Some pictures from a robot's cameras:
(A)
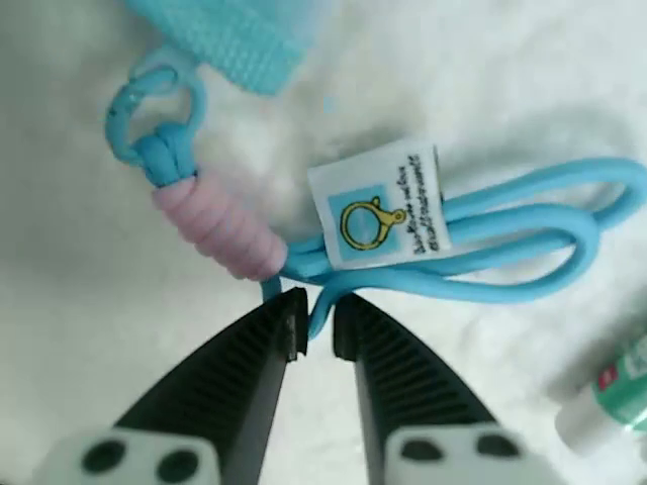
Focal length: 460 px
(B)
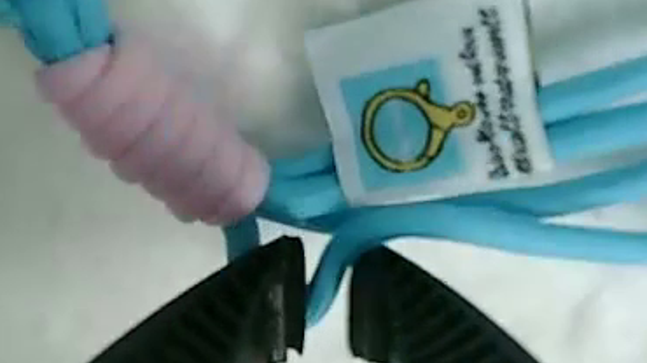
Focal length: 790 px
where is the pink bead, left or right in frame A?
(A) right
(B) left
(B)

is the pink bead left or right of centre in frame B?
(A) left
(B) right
(A)

